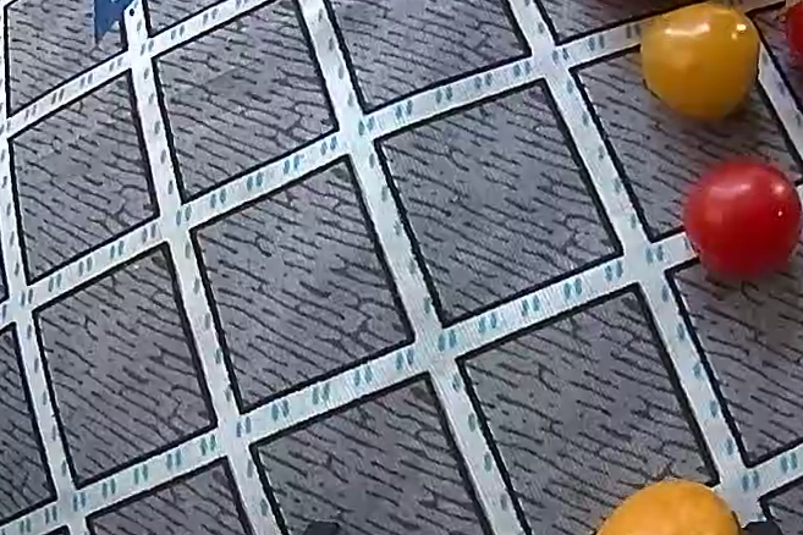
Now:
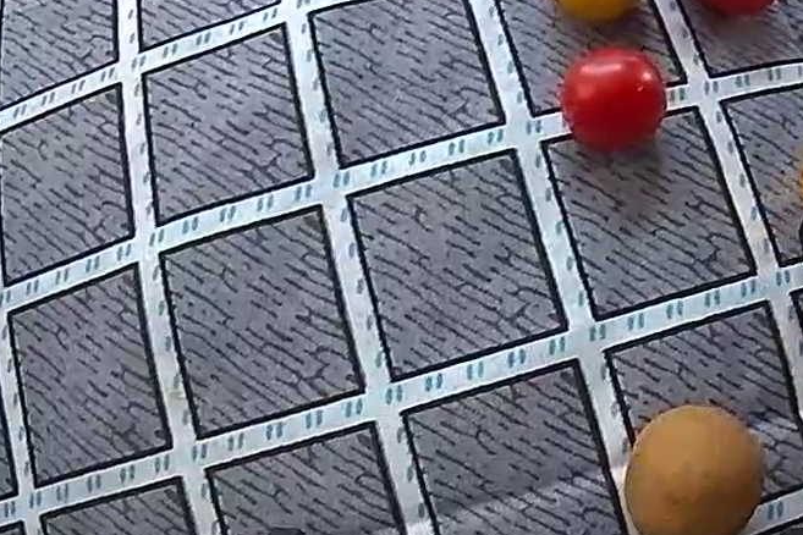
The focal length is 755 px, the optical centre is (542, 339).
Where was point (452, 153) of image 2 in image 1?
[569, 296]
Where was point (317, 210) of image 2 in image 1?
[424, 379]
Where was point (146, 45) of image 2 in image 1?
[188, 194]
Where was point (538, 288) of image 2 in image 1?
[683, 441]
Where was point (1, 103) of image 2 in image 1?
[32, 273]
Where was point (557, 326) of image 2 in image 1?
[708, 480]
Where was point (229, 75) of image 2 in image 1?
[292, 224]
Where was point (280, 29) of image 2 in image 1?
[344, 163]
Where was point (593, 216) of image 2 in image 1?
[733, 352]
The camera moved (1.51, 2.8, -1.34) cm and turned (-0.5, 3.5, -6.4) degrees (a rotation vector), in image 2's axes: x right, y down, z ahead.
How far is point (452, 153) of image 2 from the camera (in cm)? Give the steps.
In image 1: (569, 296)
Lens distortion: small
Without the rotation = (569, 296) rotated by (0.5, -3.5, 6.4) degrees = (528, 290)
Disparity in y = 290 - 153 = 137 px
Pixels from centre = 290 - 339 = -49 px
Depth = (focal length × move down - pixels from centre × move ahead) / disparity = (755 × 2.8 - (-49) × (-1.34)) / 137 = (2114 - 65.66) / 137 = 2048.34 / 137 = 15.0 cm
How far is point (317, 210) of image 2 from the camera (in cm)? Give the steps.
In image 1: (424, 379)
Lens distortion: too large to triangulate
Depth by eye ≈ 14.0 cm
